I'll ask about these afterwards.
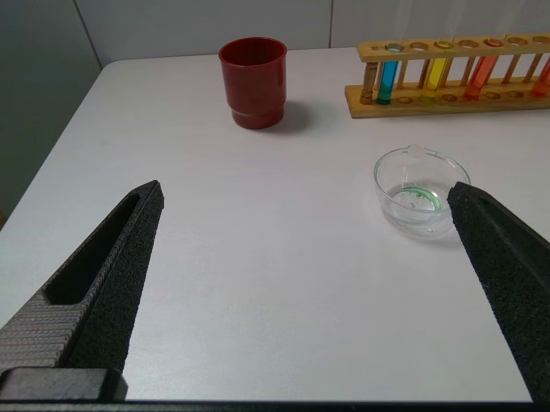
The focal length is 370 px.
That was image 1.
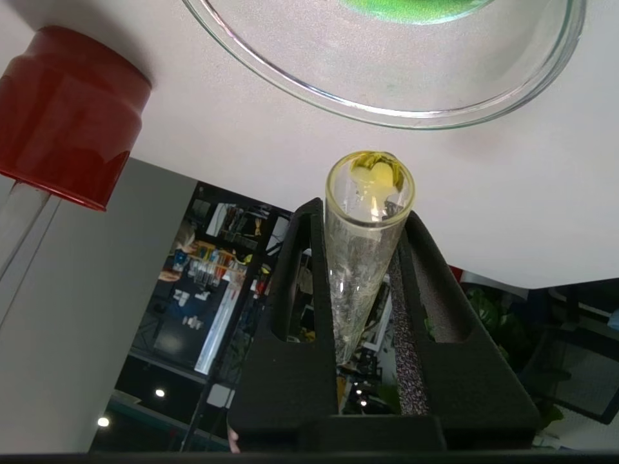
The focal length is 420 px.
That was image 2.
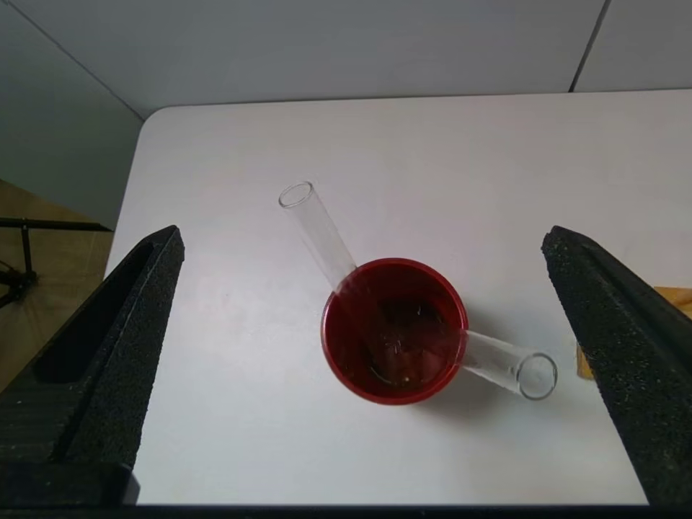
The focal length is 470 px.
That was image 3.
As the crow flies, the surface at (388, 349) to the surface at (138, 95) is 14 in.
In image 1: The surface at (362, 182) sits 16 in from the camera.
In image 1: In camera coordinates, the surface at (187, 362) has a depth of 11 in.
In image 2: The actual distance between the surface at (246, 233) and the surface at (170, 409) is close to 89 in.
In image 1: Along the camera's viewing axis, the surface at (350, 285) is 13 in out.
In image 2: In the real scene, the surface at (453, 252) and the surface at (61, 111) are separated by 14 in, point to point.
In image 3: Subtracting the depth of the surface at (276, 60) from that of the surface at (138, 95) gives 3 in.
